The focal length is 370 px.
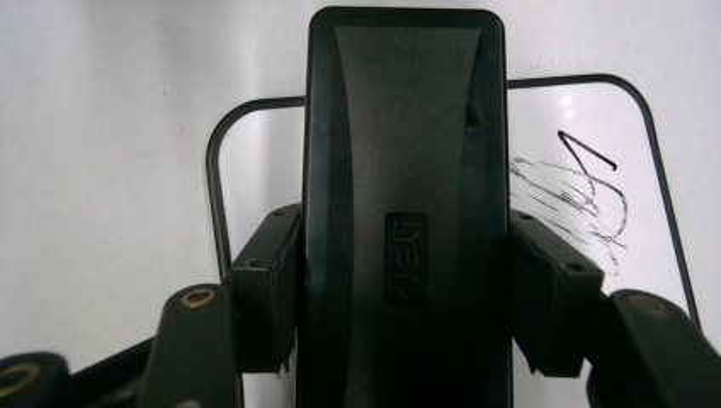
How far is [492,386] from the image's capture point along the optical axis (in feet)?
0.24

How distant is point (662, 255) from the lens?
13.8 centimetres

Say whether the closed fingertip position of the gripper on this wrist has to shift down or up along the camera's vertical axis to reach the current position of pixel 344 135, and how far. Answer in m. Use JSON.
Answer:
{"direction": "up", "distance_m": 0.021}

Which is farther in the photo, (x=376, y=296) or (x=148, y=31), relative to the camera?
(x=148, y=31)

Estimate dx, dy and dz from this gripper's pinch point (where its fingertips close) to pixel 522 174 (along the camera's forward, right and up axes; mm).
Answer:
(17, 48, 17)

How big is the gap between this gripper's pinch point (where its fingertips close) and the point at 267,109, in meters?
0.05

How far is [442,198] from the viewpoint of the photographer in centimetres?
7.8

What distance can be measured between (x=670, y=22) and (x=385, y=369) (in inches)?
7.31

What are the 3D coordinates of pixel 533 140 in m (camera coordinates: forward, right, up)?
(0.132, 0.062, 0.023)

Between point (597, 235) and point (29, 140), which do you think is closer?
point (29, 140)

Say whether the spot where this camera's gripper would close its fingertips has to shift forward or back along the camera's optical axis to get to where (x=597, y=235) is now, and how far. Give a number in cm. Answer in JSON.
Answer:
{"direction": "forward", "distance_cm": 2.1}

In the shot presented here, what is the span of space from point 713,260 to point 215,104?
0.20 meters

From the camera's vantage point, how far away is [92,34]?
0.358ft

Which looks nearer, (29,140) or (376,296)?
(376,296)

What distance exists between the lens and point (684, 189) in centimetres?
14.7

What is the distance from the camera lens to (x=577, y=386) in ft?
0.38

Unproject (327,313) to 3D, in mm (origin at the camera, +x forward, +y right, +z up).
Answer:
(76, -7, -23)

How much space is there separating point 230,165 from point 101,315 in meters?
0.06

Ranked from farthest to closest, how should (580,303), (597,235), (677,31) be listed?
1. (677,31)
2. (597,235)
3. (580,303)

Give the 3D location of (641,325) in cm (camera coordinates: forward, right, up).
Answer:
(5.4, 4.2, -1.8)

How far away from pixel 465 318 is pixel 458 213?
2.2 centimetres

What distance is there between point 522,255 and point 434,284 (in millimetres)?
19

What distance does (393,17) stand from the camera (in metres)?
0.08

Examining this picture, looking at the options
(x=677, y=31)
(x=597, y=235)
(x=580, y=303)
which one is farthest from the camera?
(x=677, y=31)

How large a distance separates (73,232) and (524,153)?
0.14 meters

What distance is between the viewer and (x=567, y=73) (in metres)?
0.14

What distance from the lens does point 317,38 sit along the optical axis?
81 millimetres
